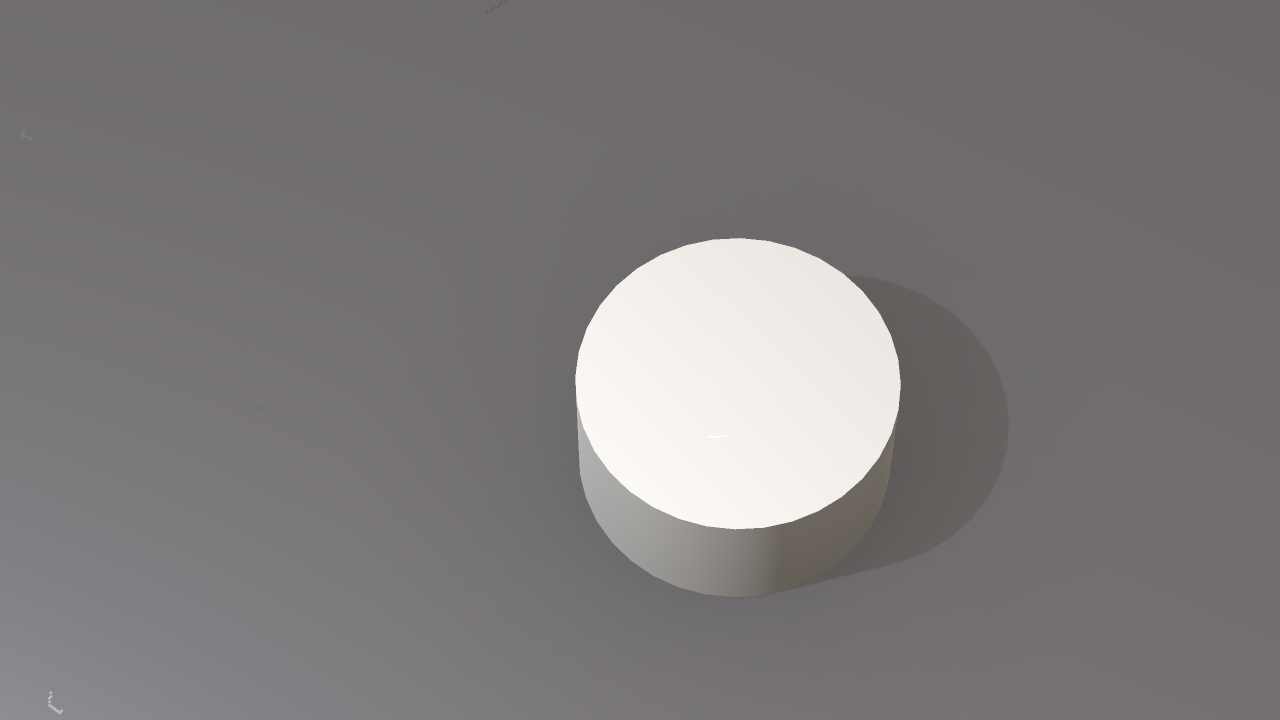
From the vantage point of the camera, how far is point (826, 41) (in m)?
0.632

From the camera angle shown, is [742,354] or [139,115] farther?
[139,115]

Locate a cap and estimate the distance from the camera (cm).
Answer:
(736, 416), 56.8 cm

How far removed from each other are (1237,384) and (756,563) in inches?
3.63

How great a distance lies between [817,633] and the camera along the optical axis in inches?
22.85

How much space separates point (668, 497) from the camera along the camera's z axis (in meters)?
0.561

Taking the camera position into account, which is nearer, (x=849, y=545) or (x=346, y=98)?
(x=849, y=545)

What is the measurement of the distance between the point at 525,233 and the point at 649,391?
0.057m

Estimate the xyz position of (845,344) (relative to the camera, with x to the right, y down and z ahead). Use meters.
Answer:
(0.033, -0.003, 0.573)

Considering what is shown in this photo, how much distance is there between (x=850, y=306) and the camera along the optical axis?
0.576 metres

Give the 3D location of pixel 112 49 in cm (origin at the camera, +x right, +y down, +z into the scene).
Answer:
(-9.4, -5.5, 63.2)

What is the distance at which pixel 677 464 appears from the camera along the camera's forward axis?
56.4 centimetres

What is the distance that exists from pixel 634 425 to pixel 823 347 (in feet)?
0.110

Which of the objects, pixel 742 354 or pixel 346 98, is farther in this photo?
pixel 346 98

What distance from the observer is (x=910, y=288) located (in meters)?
0.609

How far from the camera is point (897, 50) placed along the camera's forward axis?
2.070ft

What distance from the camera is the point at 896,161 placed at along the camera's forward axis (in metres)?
0.621

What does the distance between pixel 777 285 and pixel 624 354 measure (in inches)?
1.10
